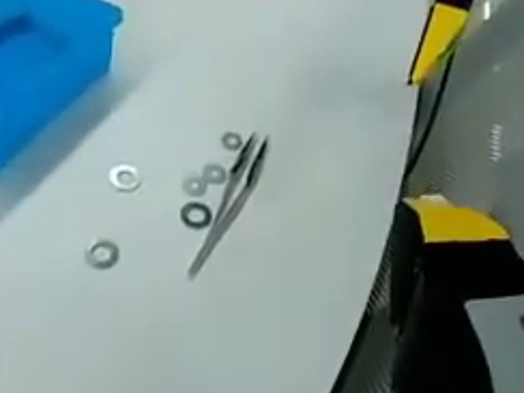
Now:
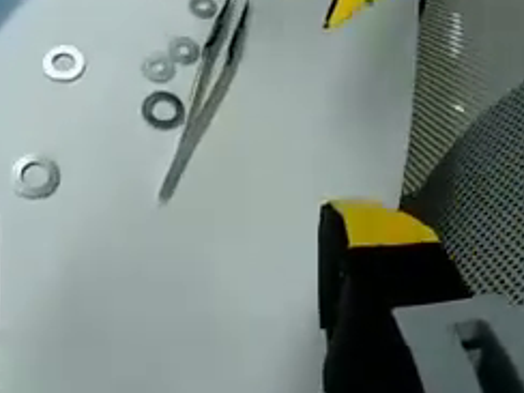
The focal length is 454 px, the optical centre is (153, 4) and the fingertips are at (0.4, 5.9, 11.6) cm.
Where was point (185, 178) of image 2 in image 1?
[210, 260]
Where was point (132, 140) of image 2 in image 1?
[172, 235]
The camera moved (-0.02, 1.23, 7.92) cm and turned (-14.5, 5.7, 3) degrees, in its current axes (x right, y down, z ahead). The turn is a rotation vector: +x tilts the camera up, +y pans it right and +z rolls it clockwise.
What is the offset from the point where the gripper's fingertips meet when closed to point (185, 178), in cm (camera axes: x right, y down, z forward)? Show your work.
In image 1: (210, 260)
Lens distortion: too large to triangulate
Estimated depth ≈ 17.7 cm
Right of the camera ≈ 1.3 cm
Down from the camera ≈ 7.1 cm
Offset = (right, down, depth) − fingertips = (1.3, 7.1, 17.7) − (0.4, 5.9, 11.6) = (0.9, 1.2, 6.1) cm
Would closing now pinch that exact spot? no
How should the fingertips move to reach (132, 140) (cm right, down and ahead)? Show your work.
In image 1: (172, 235)
Lens distortion: too large to triangulate
Estimated depth ≈ 18.6 cm
Right of the camera ≈ -0.9 cm
Down from the camera ≈ 5.8 cm
Offset = (right, down, depth) − fingertips = (-0.9, 5.8, 18.6) − (0.4, 5.9, 11.6) = (-1.3, -0.1, 7.0) cm
Would closing now pinch that exact spot? no
